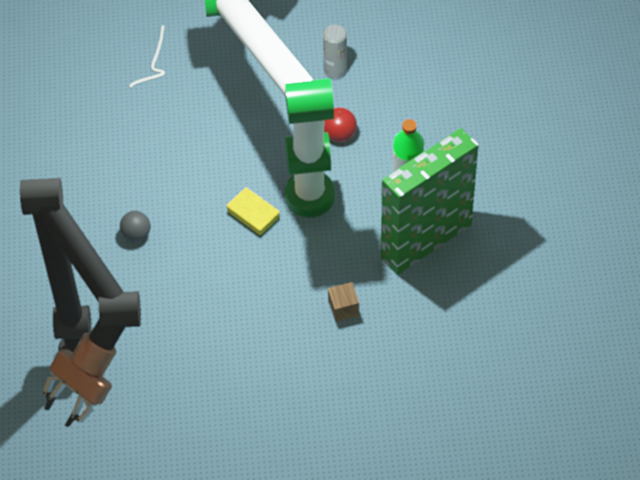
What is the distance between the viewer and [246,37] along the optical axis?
3.878 meters

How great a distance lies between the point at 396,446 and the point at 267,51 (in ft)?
2.719

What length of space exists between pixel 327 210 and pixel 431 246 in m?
0.244

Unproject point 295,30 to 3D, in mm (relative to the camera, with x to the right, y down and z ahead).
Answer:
(-56, -481, 4371)

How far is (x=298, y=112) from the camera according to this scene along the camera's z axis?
144.41 inches

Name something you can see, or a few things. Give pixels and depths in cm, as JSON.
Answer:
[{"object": "can", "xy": [335, 51], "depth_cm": 420.5}, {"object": "sponge", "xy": [253, 212], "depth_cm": 405.7}]

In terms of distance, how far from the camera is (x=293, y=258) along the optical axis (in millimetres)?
4026

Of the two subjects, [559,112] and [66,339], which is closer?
[66,339]

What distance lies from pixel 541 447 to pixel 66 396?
3.151ft

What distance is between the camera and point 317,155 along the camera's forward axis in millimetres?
3917

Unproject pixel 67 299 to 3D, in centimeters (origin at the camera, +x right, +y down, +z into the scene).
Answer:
(-48.8, 11.5, 367.9)

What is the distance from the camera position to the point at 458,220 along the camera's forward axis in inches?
157.73

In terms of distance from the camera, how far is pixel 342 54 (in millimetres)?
4222

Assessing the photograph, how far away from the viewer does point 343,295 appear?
3911mm

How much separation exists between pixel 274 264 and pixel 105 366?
26.60 inches

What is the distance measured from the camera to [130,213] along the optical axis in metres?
4.021

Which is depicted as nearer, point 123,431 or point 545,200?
point 123,431
